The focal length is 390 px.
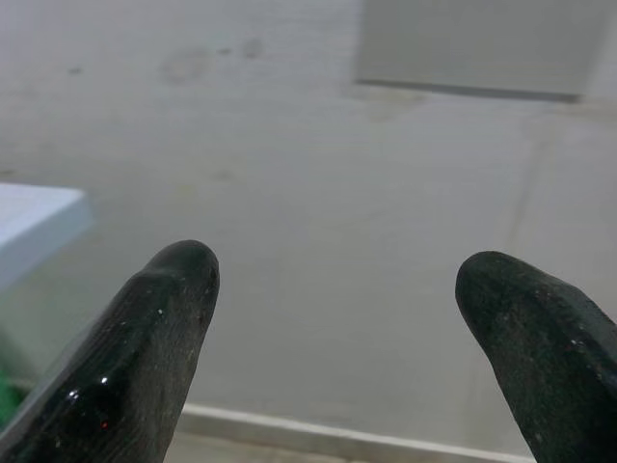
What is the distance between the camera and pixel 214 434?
0.97m

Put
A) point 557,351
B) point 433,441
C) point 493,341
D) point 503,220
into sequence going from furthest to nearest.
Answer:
1. point 433,441
2. point 503,220
3. point 493,341
4. point 557,351

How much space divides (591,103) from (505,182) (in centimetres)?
14.6

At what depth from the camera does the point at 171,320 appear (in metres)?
0.07

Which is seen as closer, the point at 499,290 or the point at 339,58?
the point at 499,290

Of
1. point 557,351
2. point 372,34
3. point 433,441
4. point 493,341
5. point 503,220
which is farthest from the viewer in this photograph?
point 433,441

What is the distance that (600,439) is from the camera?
59 mm

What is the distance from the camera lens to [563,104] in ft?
1.75

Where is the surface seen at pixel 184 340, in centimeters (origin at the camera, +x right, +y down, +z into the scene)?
(-2.6, 2.2, 7.9)

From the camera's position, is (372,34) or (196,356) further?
(372,34)

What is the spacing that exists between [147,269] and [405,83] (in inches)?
21.27

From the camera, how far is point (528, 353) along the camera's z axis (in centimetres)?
7.4

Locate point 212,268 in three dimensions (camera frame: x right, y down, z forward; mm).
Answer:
(-25, 10, 98)

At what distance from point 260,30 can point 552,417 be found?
0.58m

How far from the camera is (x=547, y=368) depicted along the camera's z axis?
6.9 centimetres

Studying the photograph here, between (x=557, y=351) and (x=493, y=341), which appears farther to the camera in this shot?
(x=493, y=341)

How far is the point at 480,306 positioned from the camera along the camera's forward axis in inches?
3.63

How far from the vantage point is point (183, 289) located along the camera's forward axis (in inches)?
3.05

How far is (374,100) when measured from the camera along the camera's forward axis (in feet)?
1.86

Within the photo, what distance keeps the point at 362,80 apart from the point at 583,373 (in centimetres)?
54.8

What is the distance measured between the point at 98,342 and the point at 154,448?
0.077 feet

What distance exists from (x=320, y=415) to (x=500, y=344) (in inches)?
35.82

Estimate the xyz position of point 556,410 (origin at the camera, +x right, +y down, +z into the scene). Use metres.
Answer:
(0.042, 0.031, 0.067)
